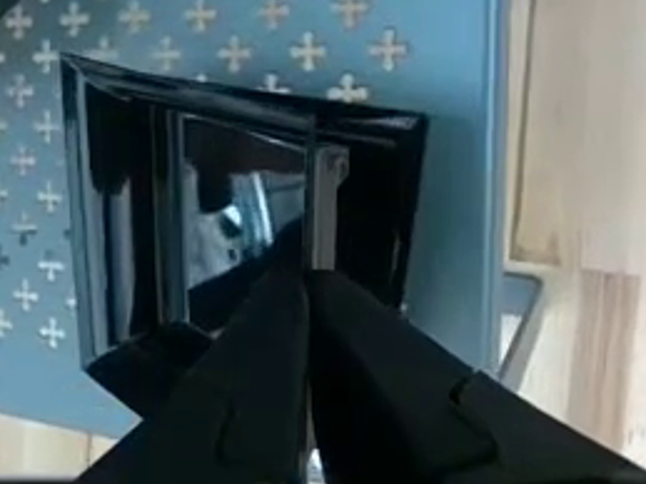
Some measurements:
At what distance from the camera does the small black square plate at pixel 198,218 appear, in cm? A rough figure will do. Close to 14cm.
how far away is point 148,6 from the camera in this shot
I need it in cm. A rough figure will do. 17cm.
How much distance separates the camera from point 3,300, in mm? 191mm or so.
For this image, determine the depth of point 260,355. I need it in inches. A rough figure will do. 3in from the camera.
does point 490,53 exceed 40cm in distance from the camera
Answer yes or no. no
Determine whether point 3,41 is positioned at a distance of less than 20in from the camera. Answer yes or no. yes
